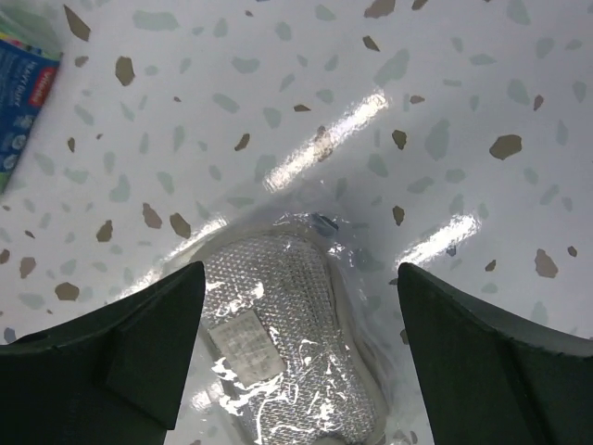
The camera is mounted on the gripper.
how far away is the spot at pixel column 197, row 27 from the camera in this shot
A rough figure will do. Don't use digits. Two hundred thirty-five millimetres.
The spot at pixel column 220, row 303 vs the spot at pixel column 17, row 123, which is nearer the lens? The spot at pixel column 220, row 303.
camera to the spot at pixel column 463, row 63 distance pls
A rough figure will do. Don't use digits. Two hundred nineteen millimetres.
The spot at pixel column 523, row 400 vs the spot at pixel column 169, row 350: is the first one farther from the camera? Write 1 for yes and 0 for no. 0
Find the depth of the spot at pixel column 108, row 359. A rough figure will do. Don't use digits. Seventy-seven millimetres.
